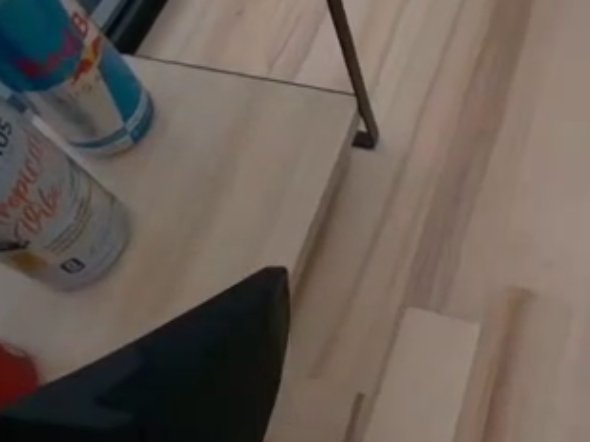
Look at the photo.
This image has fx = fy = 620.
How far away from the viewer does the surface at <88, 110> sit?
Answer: The surface at <88, 110> sits about 34.1 cm away.
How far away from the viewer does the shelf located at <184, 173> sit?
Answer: The shelf located at <184, 173> sits about 35.8 cm away.
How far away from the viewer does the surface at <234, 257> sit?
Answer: The surface at <234, 257> sits about 32.7 cm away.
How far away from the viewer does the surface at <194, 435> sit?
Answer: The surface at <194, 435> sits about 7.2 cm away.
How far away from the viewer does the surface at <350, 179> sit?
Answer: The surface at <350, 179> sits about 38.0 cm away.
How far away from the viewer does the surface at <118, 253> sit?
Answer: The surface at <118, 253> sits about 34.2 cm away.
